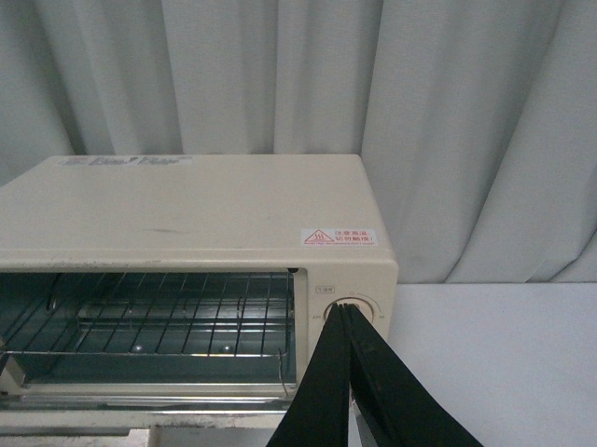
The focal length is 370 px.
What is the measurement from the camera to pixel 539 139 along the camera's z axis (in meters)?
0.38

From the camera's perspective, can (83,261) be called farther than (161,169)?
No

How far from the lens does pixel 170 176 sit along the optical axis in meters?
0.37

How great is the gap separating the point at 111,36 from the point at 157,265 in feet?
0.79

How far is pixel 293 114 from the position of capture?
15.42 inches

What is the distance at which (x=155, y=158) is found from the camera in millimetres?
408

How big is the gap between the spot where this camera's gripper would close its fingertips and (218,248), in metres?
0.17

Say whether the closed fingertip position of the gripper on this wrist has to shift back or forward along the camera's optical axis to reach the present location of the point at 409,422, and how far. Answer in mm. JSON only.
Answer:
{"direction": "back", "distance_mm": 40}

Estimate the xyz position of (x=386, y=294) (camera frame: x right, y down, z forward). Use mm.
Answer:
(62, 48, 265)

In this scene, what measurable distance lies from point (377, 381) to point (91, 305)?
44.4 cm

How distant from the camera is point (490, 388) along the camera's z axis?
15.75 inches

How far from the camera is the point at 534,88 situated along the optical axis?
1.170 feet

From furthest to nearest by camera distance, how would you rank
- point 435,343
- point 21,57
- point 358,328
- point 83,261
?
point 435,343
point 21,57
point 83,261
point 358,328

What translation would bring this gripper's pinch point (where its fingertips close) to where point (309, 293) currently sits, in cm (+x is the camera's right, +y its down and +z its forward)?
(-0.1, 2.4, 16.4)

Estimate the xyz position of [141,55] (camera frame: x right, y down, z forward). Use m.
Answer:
(-0.157, -0.172, 0.367)

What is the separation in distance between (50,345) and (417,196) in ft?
1.42

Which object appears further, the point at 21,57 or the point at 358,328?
the point at 21,57

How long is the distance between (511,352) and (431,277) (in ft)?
0.45

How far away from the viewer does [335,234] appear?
10.96 inches

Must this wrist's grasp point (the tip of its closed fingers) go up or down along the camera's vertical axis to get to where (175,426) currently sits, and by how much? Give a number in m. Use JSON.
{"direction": "down", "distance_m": 0.154}

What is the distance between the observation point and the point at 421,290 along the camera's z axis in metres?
0.53

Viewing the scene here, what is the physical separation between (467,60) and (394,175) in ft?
0.45

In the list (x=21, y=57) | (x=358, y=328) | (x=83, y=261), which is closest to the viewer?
(x=358, y=328)

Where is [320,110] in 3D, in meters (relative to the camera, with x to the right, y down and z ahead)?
(0.022, -0.125, 0.395)

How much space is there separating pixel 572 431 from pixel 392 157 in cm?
32.7

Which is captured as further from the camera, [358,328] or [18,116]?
[18,116]

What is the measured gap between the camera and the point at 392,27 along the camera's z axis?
338 millimetres
